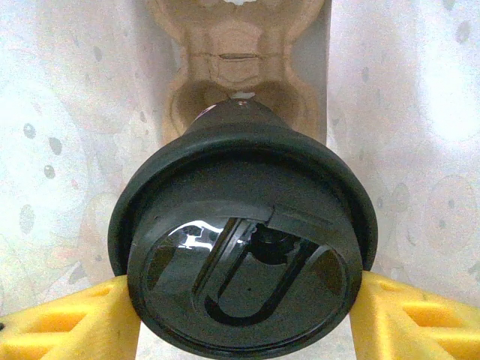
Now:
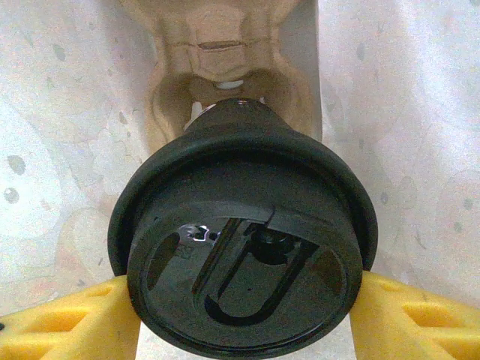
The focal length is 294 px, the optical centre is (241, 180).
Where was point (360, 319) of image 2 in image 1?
on the gripper
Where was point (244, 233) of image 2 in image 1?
moved
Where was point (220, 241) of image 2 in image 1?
moved
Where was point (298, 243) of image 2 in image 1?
on the gripper
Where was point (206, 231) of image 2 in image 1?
moved
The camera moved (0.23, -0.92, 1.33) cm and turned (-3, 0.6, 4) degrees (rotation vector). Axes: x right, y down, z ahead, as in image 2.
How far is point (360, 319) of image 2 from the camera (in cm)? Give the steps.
Same point in image 1: it moves with the camera, so can't triangulate
Depth by eye ≈ 8.4 cm
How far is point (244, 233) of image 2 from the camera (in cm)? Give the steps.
Same point in image 1: it moved, so can't triangulate
Depth by eye ≈ 7.2 cm
